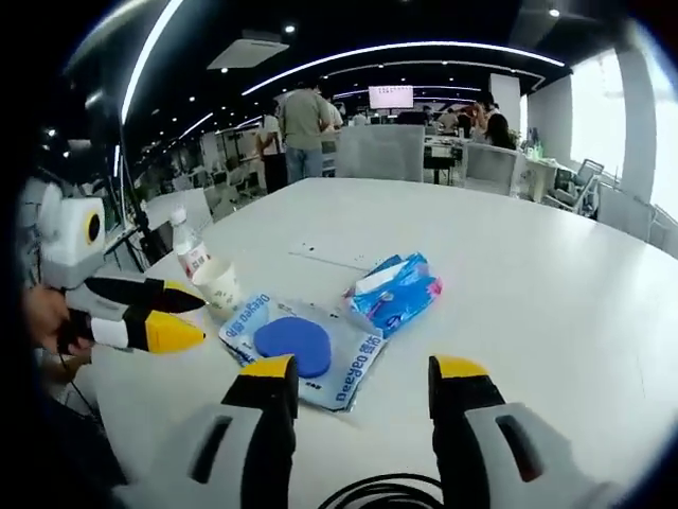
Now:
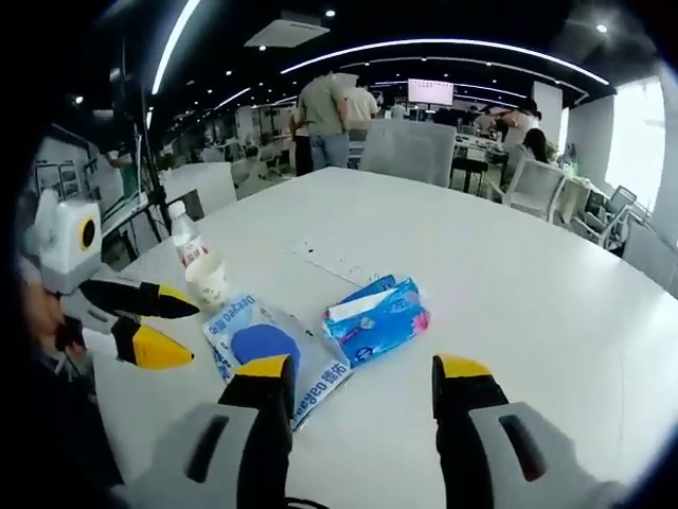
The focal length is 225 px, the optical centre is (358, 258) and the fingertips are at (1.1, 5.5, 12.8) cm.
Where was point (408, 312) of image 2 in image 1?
[421, 282]
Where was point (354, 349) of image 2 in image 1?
[383, 319]
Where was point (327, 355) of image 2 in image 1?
[357, 331]
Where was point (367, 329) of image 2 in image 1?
[388, 301]
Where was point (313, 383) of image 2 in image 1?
[352, 358]
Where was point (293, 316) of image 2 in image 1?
[313, 304]
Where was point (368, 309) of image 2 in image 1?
[388, 280]
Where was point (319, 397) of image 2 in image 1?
[363, 368]
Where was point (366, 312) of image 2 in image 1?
[386, 283]
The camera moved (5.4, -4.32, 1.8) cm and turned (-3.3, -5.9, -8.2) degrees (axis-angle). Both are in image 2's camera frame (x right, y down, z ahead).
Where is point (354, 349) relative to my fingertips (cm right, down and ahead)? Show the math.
In image 1: (383, 319)
Lens distortion: small
Without the rotation = (383, 319) rotated by (3.3, 5.9, 8.2) degrees = (398, 311)
Shift in x = 398 - 354 = 44 px
Pixels from centre = 398 - 358 = 40 px
Depth = (focal length * move right - pixels from centre * move ahead) / shift = (225 * 5.4 - 40 * 1.8) / 44 = (1215 - 72) / 44 = 1143 / 44 = 26.0 cm
Right of the camera: about -0.5 cm
Down from the camera: about 11.1 cm
Offset = (right, down, depth) - fingertips = (-0.5, 11.1, 26.0) - (1.1, 5.5, 12.8) = (-1.6, 5.6, 13.2) cm
Would the fingertips close on that exact spot? no
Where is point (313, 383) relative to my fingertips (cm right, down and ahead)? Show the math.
In image 1: (352, 358)
Lens distortion: too large to triangulate
Estimated depth: about 22.4 cm
Right of the camera: about -5.2 cm
Down from the camera: about 14.2 cm
Offset = (right, down, depth) - fingertips = (-5.2, 14.2, 22.4) - (1.1, 5.5, 12.8) = (-6.3, 8.7, 9.6) cm
Would the fingertips close on that exact spot? no
